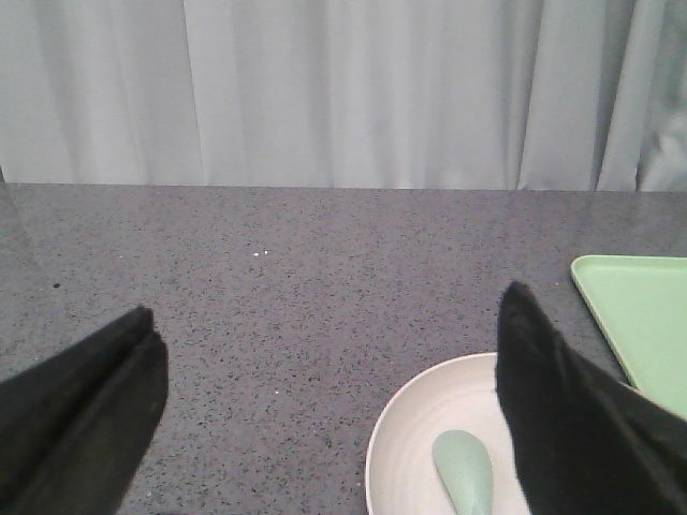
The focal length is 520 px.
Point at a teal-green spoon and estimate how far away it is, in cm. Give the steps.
Pixel: (462, 456)
Edge pixels: (439, 472), (491, 472)
Apparent size = 491 - 439 = 52 px
True size ≈ 3.3 cm
Depth = focal length * true size / apparent size = 520 * 3.3 / 52 = 33.0 cm
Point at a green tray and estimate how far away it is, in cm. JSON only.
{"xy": [636, 295], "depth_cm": 52.1}
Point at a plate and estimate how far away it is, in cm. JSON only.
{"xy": [452, 396], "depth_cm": 40.1}
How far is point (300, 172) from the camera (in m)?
0.744
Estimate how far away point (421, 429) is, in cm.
38.0
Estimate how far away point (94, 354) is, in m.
0.080
